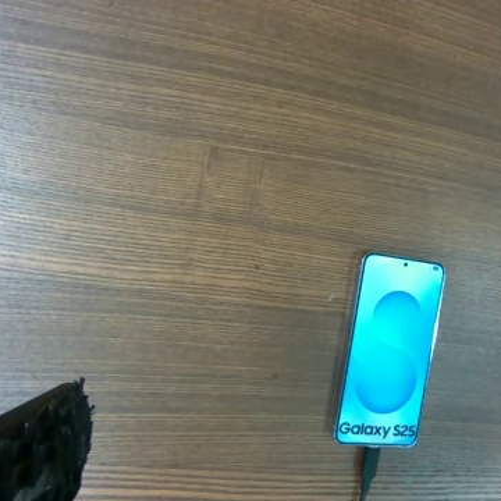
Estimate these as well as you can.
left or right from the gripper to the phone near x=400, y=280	Right.
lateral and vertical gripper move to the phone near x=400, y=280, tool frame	6.9 cm to the right, 9.8 cm down.
